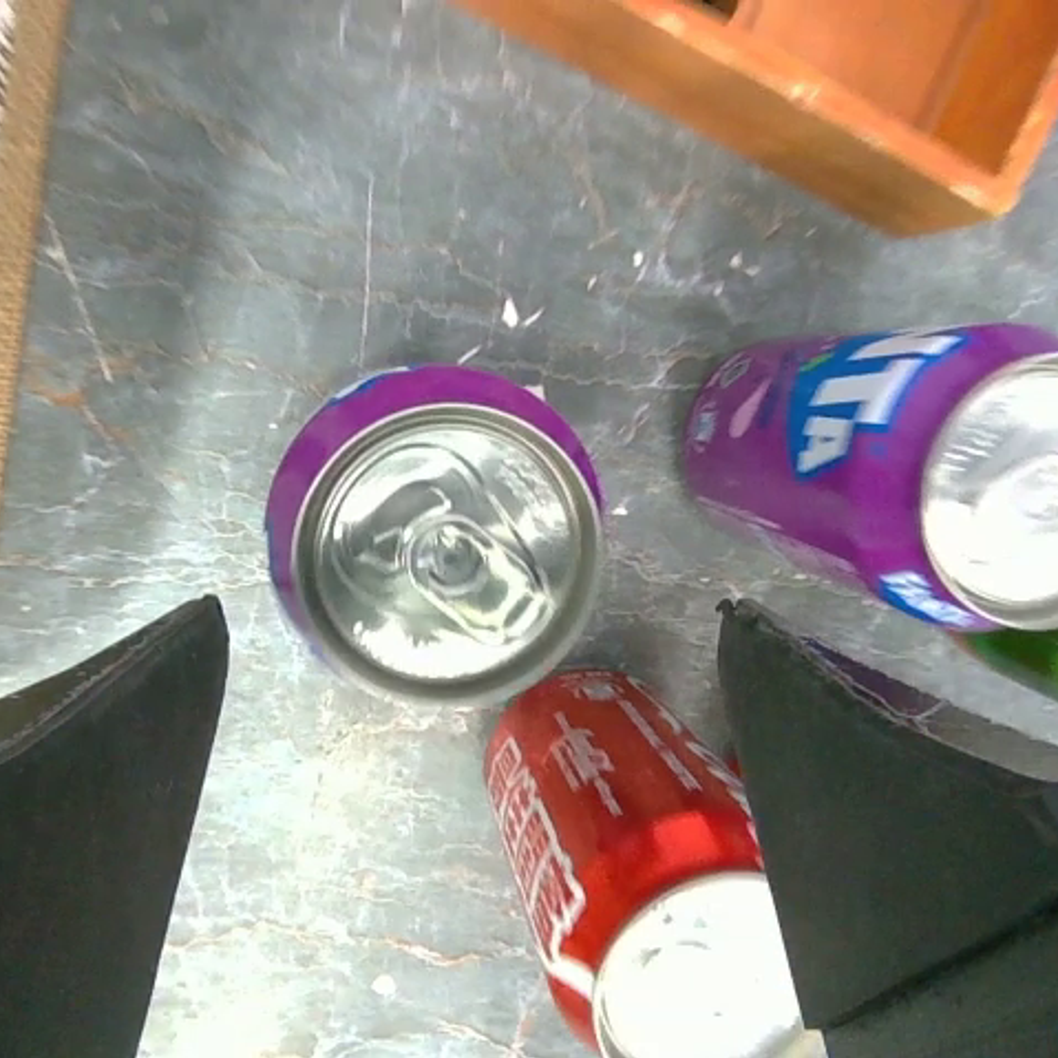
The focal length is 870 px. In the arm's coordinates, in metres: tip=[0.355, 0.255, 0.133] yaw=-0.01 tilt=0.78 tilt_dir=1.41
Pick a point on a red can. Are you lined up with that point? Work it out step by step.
Red can: pixel (632, 858)
Where the gripper would land if lowered vertically: (470, 629)
Error right in the image ≈ 0.037 m
Error up in the image ≈ -0.054 m
Image right, in the arm's axes = (cos(yaw), sin(yaw)) = (cos(-0.01), sin(-0.01)) = (1.000, -0.010)
Image up, in the arm's axes = (-sin(yaw), cos(yaw)) = (0.010, 1.000)
Move = error right * image right + error up * image up = 0.037 * (1.000, -0.010) + (-0.054) * (0.010, 1.000) = (0.036, -0.054) m
Target = tip + move = (0.355, 0.255) + (0.036, -0.054) = (0.391, 0.201) m
Length of the move = sqrt(0.036^2 + (-0.054)^2) = 0.065 m
Lined up (within 0.02 m)? 0.065 >= 0.02, so no
